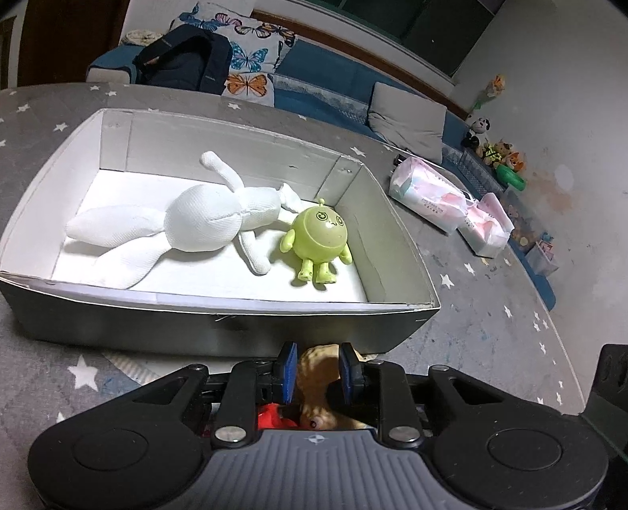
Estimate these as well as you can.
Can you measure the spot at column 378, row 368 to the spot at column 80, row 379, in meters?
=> about 0.169 meters
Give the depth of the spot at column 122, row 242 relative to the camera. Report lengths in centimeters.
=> about 17.5 centimeters
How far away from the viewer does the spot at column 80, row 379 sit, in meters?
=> about 0.125 meters
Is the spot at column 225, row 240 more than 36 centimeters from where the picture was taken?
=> no
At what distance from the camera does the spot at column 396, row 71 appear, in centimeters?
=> about 195.7 centimeters
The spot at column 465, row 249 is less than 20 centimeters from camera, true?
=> no
